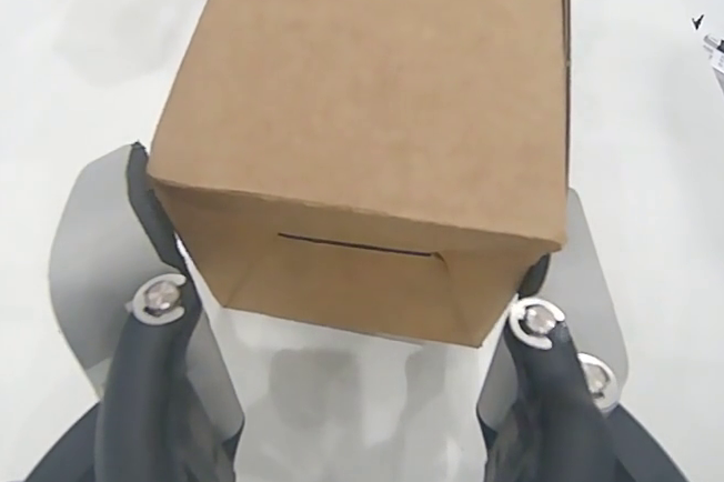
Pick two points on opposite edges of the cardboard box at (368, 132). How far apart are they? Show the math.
Actual size: about 8.1 cm
Opposite edges: (165, 109), (567, 156)
Apparent size = sqrt((567 - 165)^2 + (156 - 109)^2) = 405 px
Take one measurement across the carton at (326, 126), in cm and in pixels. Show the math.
Actual size: about 8.2 cm
Opposite edges: (164, 107), (568, 156)
Apparent size = sqrt((568 - 164)^2 + (156 - 107)^2) = 407 px
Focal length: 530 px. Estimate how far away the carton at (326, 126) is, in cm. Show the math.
Depth = focal length * actual size / apparent size = 530 * 8.2 / 407 = 10.7 cm
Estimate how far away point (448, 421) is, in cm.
16.4
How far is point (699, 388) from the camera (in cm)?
18.5
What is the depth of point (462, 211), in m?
0.100
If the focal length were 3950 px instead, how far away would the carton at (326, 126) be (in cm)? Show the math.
Depth = focal length * actual size / apparent size = 3950 * 8.2 / 407 = 79.6 cm
